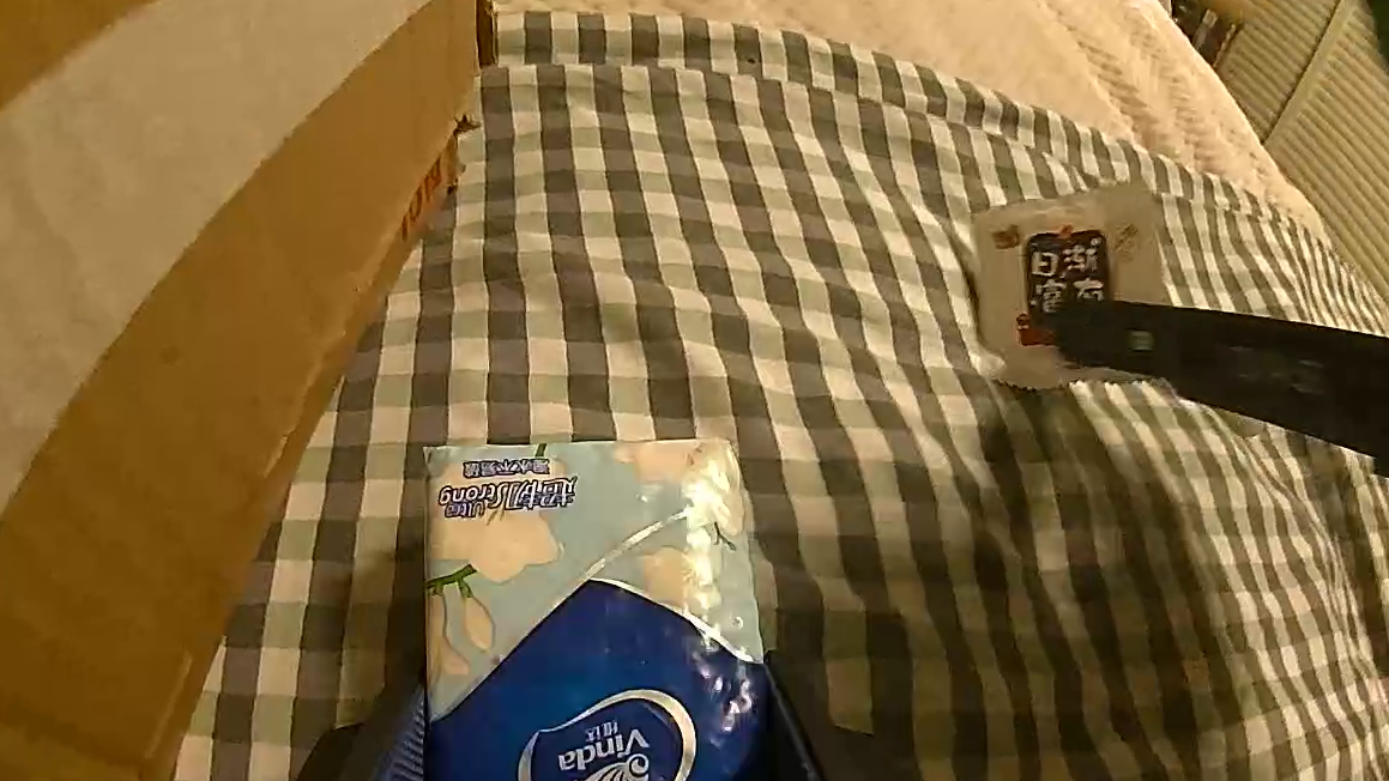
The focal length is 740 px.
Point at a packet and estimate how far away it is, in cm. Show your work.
Position in the image: (595, 655)
Edges: (429, 677), (761, 664)
Size in the image = √((761 - 429)² + (677 - 664)²) = 332 px
Physical size ≈ 4.8 cm
Depth = focal length · physical size / size in the image = 740 · 4.8 / 332 = 10.7 cm
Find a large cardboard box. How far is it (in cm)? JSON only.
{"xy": [61, 126], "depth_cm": 4.8}
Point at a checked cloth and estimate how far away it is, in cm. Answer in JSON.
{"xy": [1106, 607], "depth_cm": 14.9}
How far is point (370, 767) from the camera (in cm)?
8.2
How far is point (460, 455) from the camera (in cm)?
11.3
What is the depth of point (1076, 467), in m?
0.168
